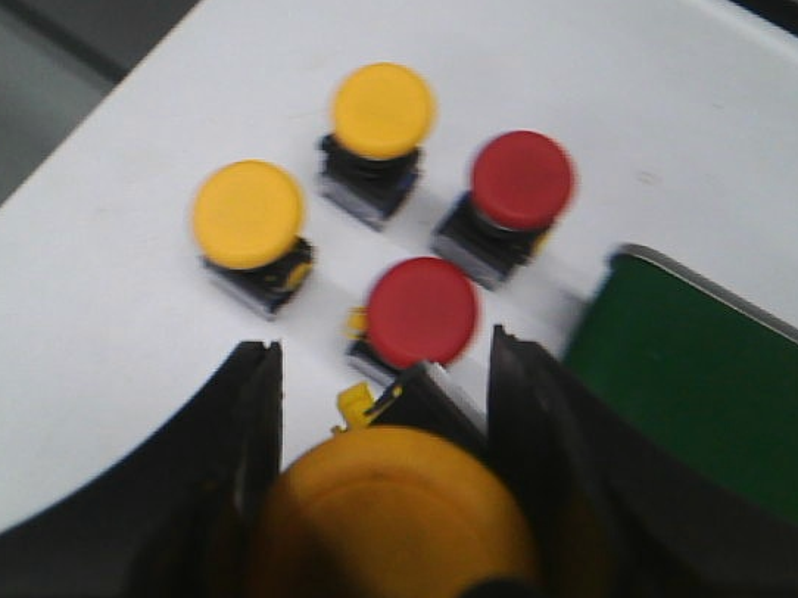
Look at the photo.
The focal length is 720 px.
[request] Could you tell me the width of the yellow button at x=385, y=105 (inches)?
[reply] 1.4 inches
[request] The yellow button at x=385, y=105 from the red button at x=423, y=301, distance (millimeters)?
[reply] 72 millimeters
